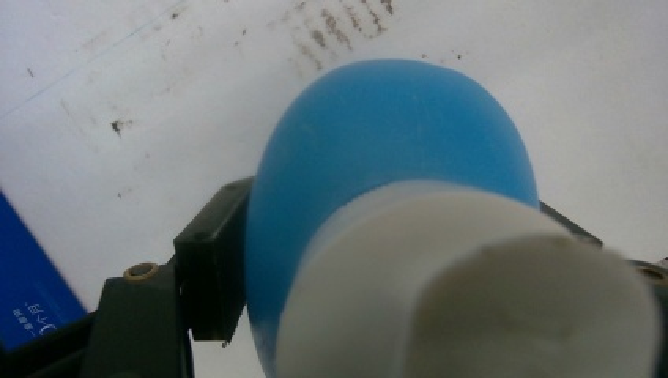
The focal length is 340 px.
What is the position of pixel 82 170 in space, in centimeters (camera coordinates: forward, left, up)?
(21.1, 15.6, 1.1)

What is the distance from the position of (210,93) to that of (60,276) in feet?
0.506

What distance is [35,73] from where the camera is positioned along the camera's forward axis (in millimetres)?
203

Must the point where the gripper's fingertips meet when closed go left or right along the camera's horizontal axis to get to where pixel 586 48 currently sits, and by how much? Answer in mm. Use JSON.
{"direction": "right", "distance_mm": 145}

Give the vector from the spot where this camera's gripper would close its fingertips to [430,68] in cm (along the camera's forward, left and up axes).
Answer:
(9.0, -4.8, 7.8)

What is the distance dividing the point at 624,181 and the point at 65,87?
356 mm

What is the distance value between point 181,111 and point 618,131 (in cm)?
27.4

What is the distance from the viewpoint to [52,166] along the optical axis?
0.210 m

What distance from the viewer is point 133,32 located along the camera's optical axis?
201 mm

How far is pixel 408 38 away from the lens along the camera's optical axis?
204 millimetres

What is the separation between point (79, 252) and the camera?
0.218 meters

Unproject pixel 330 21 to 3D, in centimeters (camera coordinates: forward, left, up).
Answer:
(20.2, 0.1, 10.0)

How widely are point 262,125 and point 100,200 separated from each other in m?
0.114

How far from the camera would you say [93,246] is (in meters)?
0.218

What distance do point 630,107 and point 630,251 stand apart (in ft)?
0.310

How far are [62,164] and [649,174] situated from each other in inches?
14.71

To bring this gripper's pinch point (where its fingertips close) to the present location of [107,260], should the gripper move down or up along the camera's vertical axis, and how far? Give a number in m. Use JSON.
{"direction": "down", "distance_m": 0.040}

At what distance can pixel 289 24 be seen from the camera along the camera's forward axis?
202mm

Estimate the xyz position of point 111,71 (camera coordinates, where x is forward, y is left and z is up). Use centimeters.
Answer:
(20.3, 13.3, 7.0)

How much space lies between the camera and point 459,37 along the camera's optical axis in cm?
20.5

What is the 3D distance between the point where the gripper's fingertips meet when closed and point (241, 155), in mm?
123

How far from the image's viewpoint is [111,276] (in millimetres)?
221
